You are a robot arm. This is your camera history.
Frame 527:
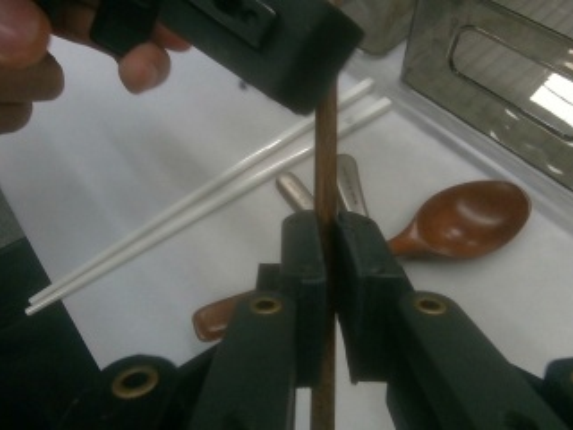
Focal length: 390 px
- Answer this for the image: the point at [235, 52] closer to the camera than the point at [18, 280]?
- Yes
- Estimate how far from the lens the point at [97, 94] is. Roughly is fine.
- Roughly 282 mm
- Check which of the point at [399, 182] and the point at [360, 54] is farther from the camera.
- The point at [360, 54]
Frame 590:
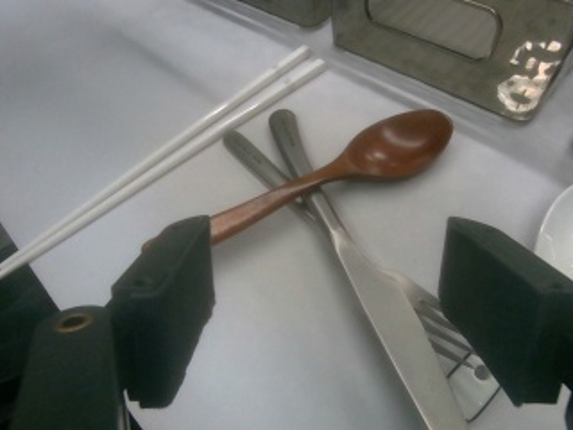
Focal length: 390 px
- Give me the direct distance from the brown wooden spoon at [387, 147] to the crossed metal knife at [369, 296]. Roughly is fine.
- Roughly 86 mm
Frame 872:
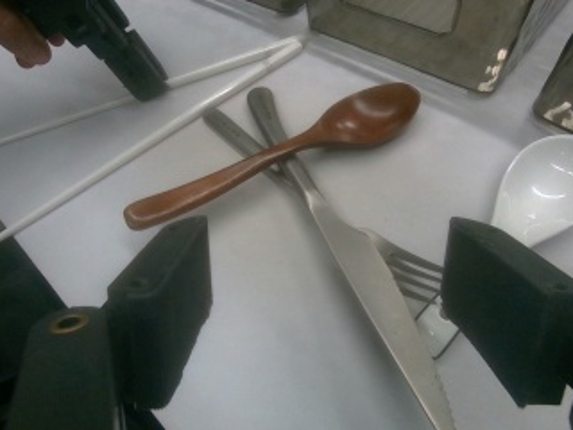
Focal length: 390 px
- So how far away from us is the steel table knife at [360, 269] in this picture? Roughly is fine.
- Roughly 174 mm
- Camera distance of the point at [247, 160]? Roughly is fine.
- Roughly 212 mm
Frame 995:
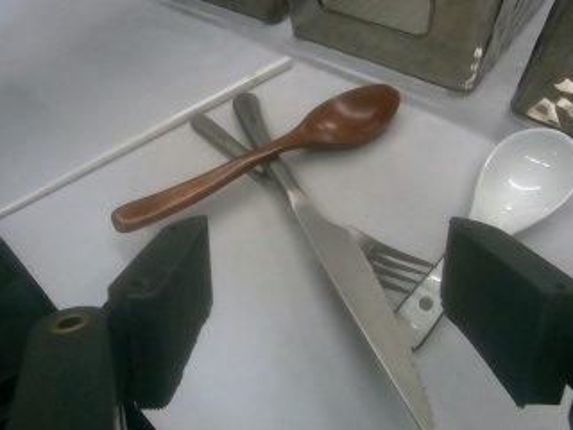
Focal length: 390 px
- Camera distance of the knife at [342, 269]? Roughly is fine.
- Roughly 177 mm
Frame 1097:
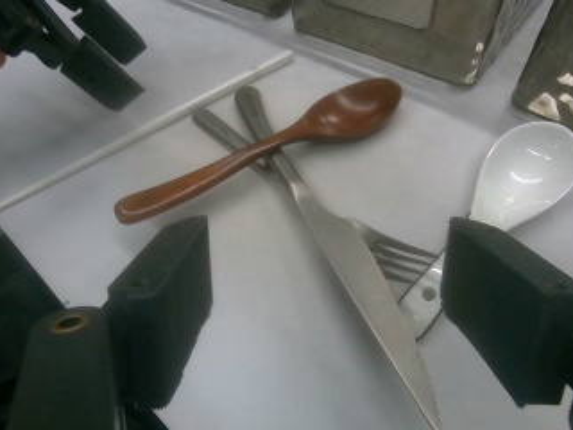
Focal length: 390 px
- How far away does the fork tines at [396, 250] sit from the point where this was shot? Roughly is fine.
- Roughly 194 mm
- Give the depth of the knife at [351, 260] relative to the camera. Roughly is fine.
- Roughly 177 mm
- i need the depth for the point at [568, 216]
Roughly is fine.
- Roughly 195 mm
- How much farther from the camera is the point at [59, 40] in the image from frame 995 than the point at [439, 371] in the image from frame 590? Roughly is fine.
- 212 mm
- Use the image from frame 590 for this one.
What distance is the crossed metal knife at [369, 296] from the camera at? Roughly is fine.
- Roughly 171 mm
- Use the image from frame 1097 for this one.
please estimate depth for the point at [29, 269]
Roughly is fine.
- Roughly 222 mm
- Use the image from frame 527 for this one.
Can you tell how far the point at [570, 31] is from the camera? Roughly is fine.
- Roughly 279 mm
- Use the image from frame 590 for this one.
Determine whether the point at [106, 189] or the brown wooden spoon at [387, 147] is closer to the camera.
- The brown wooden spoon at [387, 147]
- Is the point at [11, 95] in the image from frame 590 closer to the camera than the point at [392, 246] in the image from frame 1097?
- No
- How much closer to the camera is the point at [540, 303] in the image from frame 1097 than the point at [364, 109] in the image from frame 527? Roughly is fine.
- 188 mm
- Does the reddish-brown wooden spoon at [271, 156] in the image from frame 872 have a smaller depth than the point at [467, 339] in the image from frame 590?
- No
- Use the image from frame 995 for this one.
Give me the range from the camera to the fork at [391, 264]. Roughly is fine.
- Roughly 190 mm
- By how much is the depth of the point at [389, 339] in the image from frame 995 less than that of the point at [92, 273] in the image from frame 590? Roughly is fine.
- 63 mm
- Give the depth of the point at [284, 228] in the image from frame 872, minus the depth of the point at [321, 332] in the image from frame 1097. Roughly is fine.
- 32 mm
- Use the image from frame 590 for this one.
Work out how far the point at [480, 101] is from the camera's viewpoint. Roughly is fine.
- Roughly 236 mm
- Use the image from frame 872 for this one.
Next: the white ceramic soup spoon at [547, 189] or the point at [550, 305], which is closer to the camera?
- The point at [550, 305]
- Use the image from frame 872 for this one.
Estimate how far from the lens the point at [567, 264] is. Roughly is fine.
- Roughly 182 mm
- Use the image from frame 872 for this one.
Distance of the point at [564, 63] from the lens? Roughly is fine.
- Roughly 201 mm
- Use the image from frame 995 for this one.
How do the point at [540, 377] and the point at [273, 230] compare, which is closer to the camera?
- The point at [540, 377]
